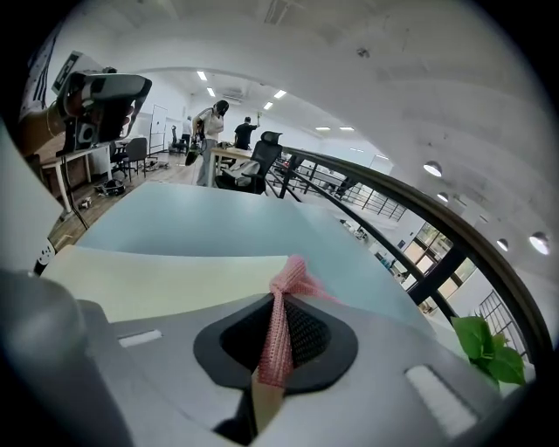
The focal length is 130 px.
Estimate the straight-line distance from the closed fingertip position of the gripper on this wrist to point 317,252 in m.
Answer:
0.247

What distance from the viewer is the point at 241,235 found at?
0.298m

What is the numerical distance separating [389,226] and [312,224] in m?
7.377

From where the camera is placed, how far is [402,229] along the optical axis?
5503 millimetres

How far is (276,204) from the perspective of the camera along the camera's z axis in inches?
19.90

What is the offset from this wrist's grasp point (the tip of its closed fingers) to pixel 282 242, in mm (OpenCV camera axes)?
(16, -15, 218)

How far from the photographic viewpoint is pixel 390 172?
399.2cm

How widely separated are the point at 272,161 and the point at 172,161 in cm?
376.3

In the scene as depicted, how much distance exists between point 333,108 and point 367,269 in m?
3.519

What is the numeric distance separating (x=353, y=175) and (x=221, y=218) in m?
0.643

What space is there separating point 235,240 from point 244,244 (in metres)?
0.021

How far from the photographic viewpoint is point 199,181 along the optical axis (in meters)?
1.979

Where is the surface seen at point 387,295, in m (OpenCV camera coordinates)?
(0.275, 0.174, 0.256)

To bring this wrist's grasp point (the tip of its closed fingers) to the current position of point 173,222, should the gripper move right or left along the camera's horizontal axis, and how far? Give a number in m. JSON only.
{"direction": "left", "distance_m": 0.235}

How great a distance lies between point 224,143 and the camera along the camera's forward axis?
1776 millimetres

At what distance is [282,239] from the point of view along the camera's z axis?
33.4cm

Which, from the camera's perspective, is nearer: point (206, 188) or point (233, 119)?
point (206, 188)

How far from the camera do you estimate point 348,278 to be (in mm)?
280

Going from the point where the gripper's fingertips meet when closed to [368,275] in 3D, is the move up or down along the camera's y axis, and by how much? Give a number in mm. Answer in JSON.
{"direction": "down", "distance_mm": 79}

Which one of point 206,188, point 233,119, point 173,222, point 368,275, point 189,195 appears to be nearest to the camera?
point 173,222

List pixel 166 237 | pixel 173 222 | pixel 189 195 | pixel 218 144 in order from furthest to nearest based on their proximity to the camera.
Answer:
pixel 218 144
pixel 189 195
pixel 173 222
pixel 166 237

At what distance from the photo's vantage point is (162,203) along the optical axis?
29.3cm

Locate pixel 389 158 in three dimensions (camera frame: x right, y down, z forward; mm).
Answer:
(3798, -2365, 3467)

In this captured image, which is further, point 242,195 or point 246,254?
point 242,195

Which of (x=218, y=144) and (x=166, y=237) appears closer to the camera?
(x=166, y=237)

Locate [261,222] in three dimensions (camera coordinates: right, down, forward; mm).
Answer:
(-49, -13, 372)

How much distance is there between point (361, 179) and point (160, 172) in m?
3.631
